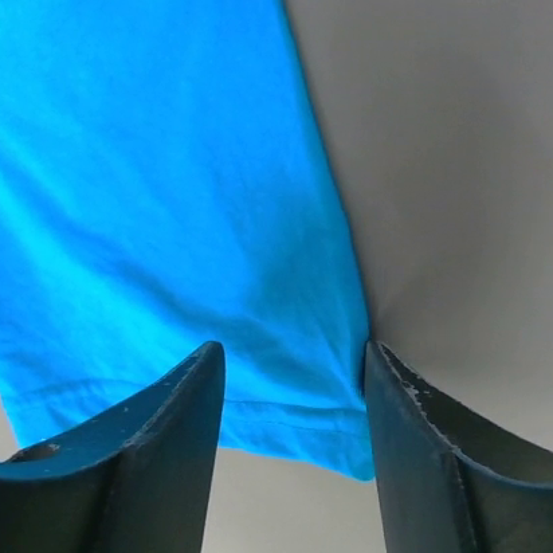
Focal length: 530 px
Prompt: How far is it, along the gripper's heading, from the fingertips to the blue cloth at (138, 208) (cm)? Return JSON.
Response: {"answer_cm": 4}

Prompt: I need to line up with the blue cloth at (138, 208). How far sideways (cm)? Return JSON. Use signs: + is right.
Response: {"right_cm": -5}

